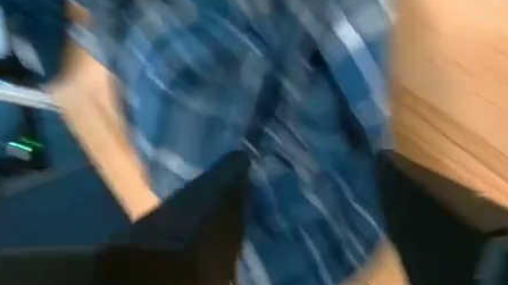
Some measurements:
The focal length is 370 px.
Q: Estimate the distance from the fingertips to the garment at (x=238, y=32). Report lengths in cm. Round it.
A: 8 cm
